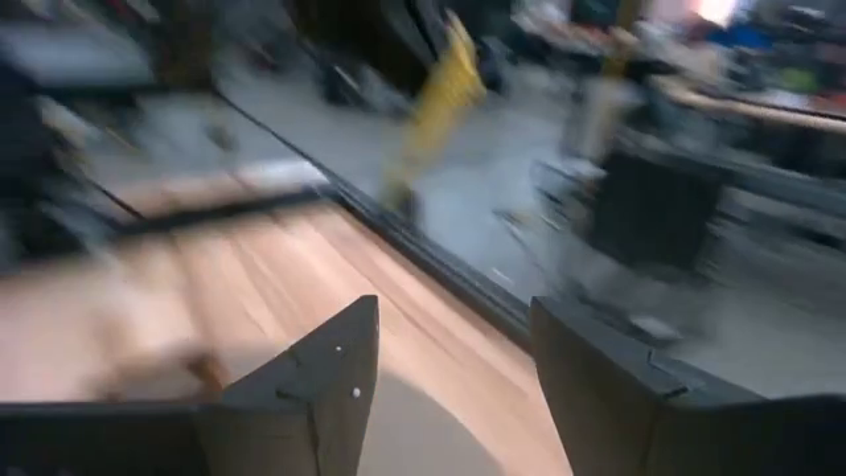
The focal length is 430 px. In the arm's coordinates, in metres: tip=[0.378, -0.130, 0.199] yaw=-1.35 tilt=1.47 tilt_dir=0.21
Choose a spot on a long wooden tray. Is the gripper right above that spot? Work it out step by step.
Long wooden tray: pixel (225, 286)
Going straight down, the gripper lands: below the image
Offset right in the image: about -0.208 m
Offset up in the image: about 0.300 m
Image right, in the arm's axes = (cos(yaw), sin(yaw)) = (cos(-1.35), sin(-1.35)) = (0.219, -0.976)
Image up, in the arm's axes = (-sin(yaw), cos(yaw)) = (0.976, 0.219)
Move = offset right * image right + offset up * image up = -0.208 * (0.219, -0.976) + 0.300 * (0.976, 0.219) = (0.247, 0.269) m
Target = tip + move = (0.378, -0.130) + (0.247, 0.269) = (0.625, 0.139) m
Length of the move = sqrt(0.247^2 + 0.269^2) = 0.365 m
Lined up (within 0.02 m)? 0.365 >= 0.02, so no
